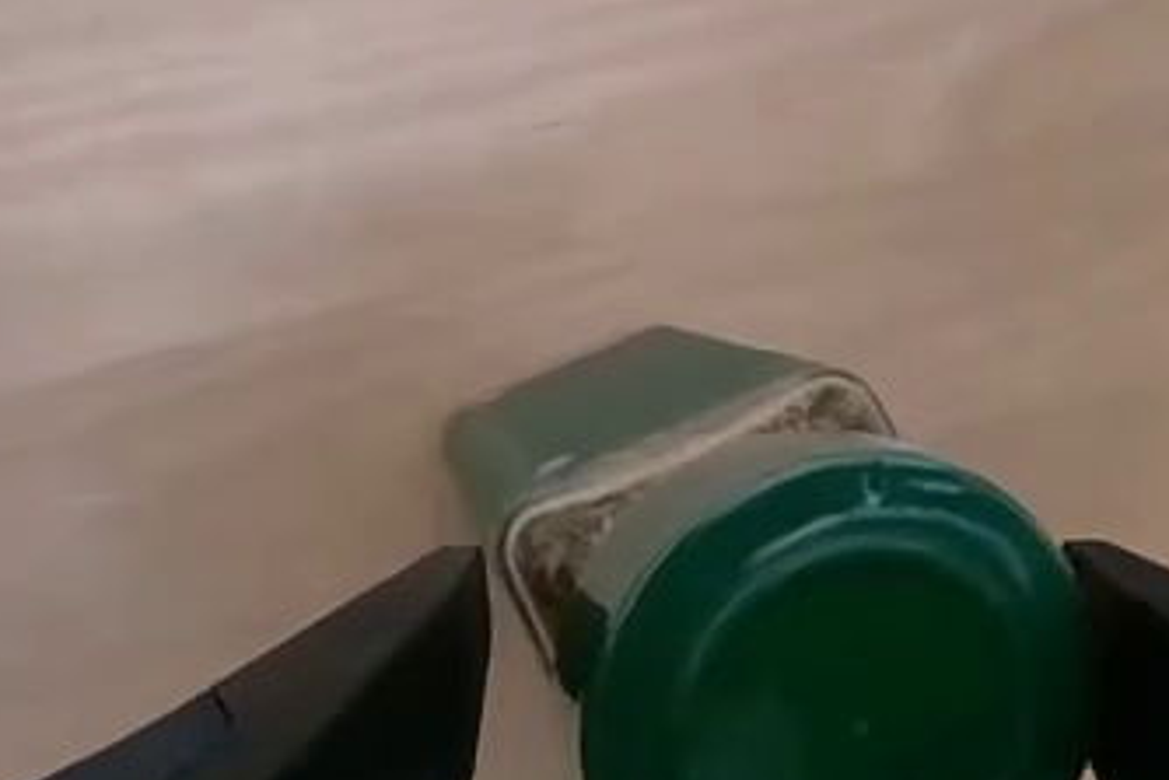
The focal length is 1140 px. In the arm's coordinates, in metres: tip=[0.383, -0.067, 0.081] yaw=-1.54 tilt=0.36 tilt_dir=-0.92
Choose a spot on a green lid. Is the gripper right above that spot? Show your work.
Green lid: pixel (827, 708)
Spot straight below the gripper: (757, 601)
Offset right in the image ≈ -0.003 m
Offset up in the image ≈ -0.001 m
Image right, in the arm's axes = (cos(yaw), sin(yaw)) = (cos(-1.54), sin(-1.54)) = (0.031, -1.000)
Image up, in the arm's axes = (-sin(yaw), cos(yaw)) = (1.000, 0.031)
Move = offset right · image right + offset up · image up = -0.003 · (0.031, -1.000) + (-0.001) · (1.000, 0.031) = (-0.001, 0.003) m
New position = tip + move = (0.383, -0.067) + (-0.001, 0.003) = (0.382, -0.064) m
Length of the move = √((-0.001)² + 0.003²) = 0.003 m
Lined up (within 0.02 m)? 0.003 < 0.02, so yes
